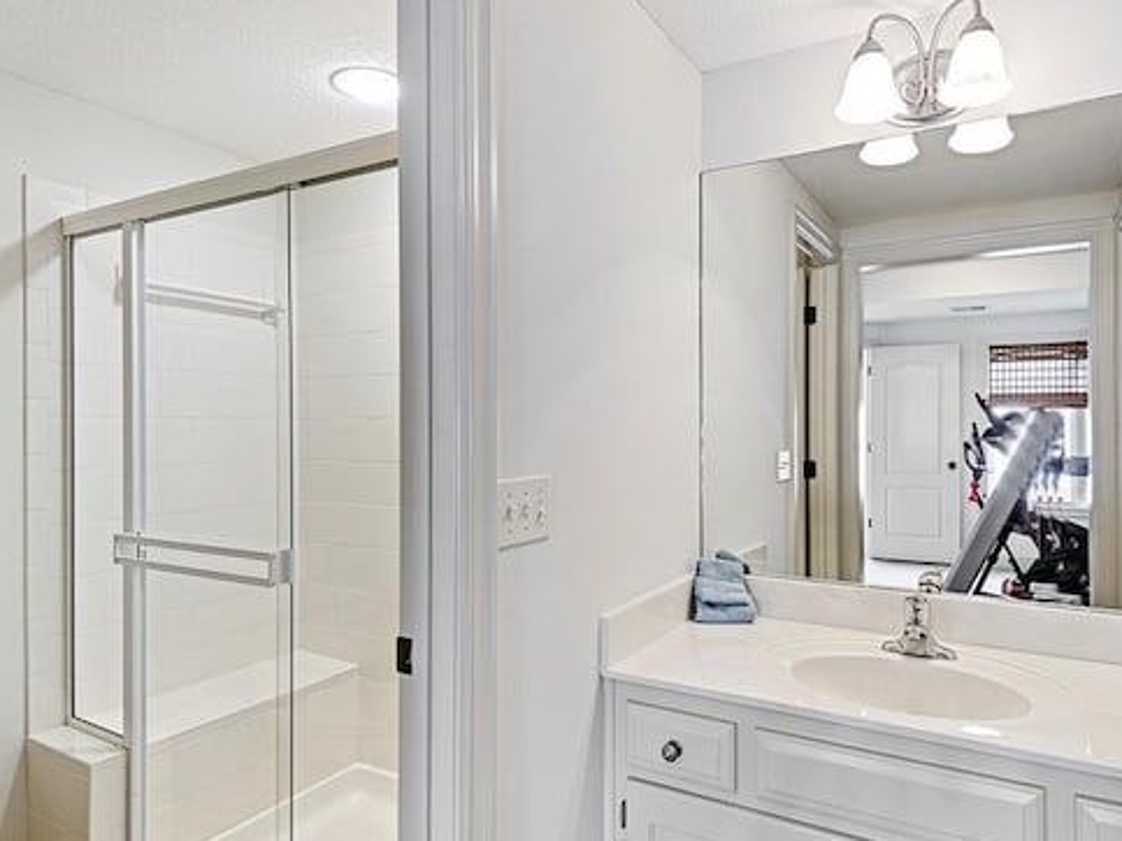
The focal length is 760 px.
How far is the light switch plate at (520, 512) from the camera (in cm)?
126.4
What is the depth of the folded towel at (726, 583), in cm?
184.0
